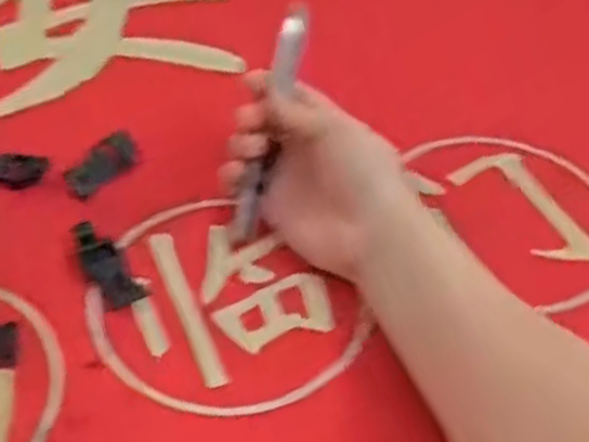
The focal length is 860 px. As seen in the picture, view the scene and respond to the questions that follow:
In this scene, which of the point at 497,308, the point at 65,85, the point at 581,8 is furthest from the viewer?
the point at 581,8

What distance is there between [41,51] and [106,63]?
0.047 m

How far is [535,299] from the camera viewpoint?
1.502 ft

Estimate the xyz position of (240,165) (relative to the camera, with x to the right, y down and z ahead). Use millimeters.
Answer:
(-28, -29, 442)

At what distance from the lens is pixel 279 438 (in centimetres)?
37.8

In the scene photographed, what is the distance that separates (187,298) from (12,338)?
0.086 m

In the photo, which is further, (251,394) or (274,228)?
(274,228)

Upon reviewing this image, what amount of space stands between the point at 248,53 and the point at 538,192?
216 mm

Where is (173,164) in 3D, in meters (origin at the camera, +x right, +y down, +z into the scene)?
(-0.068, -0.032, 0.484)

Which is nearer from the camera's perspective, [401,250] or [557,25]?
[401,250]

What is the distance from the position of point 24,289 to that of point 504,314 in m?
0.228

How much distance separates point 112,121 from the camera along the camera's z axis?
51.0 cm

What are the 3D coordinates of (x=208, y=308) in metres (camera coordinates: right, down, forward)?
(-0.042, 0.043, 0.421)

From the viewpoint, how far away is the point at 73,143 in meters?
0.495

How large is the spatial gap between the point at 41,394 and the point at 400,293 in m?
0.167

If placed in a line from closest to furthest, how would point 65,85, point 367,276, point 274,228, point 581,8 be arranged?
point 367,276 < point 274,228 < point 65,85 < point 581,8

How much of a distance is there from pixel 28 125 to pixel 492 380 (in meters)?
0.313

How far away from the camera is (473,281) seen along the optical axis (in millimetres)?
376

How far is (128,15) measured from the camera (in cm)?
60.0

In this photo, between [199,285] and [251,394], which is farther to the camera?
[199,285]

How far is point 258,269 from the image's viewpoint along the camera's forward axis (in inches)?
17.23

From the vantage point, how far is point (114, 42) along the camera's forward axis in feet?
1.875

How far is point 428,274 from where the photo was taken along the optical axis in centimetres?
38.6
